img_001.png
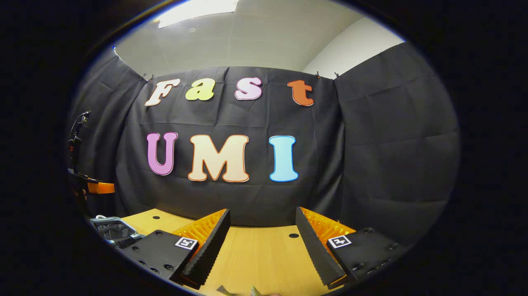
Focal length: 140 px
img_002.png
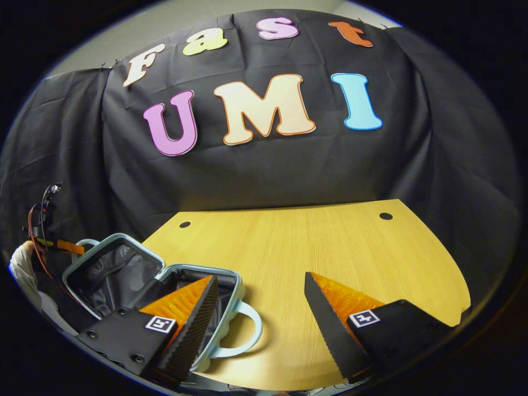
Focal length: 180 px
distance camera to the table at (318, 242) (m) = 0.538
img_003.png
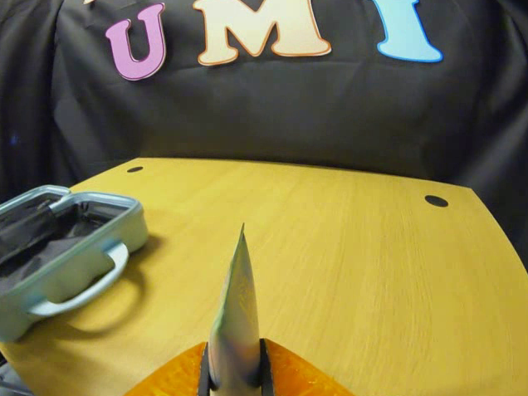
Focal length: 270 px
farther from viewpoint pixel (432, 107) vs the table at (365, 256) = pixel (432, 107)
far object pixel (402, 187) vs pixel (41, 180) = pixel (41, 180)
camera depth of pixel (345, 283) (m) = 0.311
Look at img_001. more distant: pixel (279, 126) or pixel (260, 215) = pixel (279, 126)
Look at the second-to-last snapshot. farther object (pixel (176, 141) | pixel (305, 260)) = pixel (176, 141)
